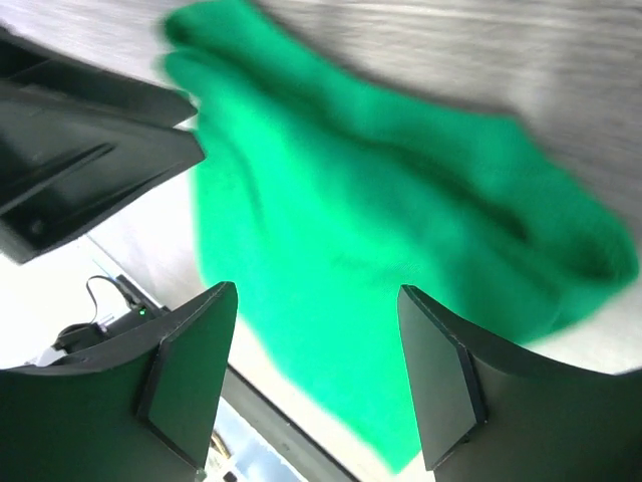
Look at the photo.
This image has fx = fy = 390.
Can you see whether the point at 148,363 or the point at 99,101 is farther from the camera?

Out of the point at 148,363 and the point at 99,101, the one further from the camera is the point at 99,101.

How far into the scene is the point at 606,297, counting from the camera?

The distance between the camera and the point at 606,297 comes out to 5.3 inches.

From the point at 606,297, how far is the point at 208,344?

The point at 606,297 and the point at 208,344 are 5.2 inches apart.

